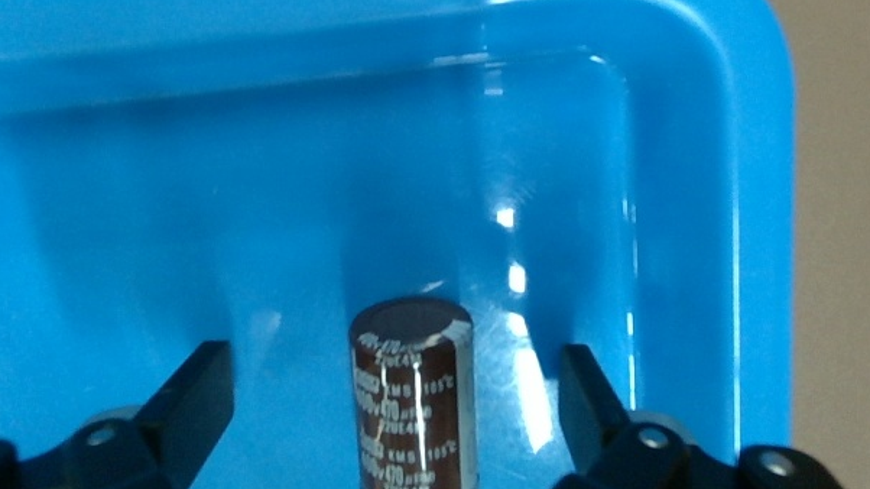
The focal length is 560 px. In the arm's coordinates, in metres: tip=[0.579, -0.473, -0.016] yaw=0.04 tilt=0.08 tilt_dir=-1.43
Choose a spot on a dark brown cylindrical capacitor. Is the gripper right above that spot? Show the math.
Dark brown cylindrical capacitor: pixel (412, 343)
Where the gripper would land: (395, 374)
Error right in the image ≈ 0.006 m
Error up in the image ≈ 0.028 m
Image right, in the arm's axes = (cos(yaw), sin(yaw)) = (cos(0.04), sin(0.04)) = (0.999, 0.040)
Image up, in the arm's axes = (-sin(yaw), cos(yaw)) = (-0.040, 0.999)
Move = error right * image right + error up * image up = 0.006 * (0.999, 0.040) + 0.028 * (-0.040, 0.999) = (0.005, 0.028) m
Target = tip + move = (0.579, -0.473) + (0.005, 0.028) = (0.584, -0.445) m
Distance to move = sqrt(0.005^2 + 0.028^2) = 0.028 m
Lined up (within 0.02 m)? 0.028 >= 0.02, so no
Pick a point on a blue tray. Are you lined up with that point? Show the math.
Blue tray: pixel (528, 126)
Where the gripper would land: (395, 374)
Error right in the image ≈ 0.036 m
Error up in the image ≈ 0.074 m
Image right, in the arm's axes = (cos(yaw), sin(yaw)) = (cos(0.04), sin(0.04)) = (0.999, 0.040)
Image up, in the arm's axes = (-sin(yaw), cos(yaw)) = (-0.040, 0.999)
Move = error right * image right + error up * image up = 0.036 * (0.999, 0.040) + 0.074 * (-0.040, 0.999) = (0.033, 0.075) m
Target = tip + move = (0.579, -0.473) + (0.033, 0.075) = (0.612, -0.398) m
Distance to move = sqrt(0.033^2 + 0.075^2) = 0.082 m
Lined up (within 0.02 m)? 0.082 >= 0.02, so no
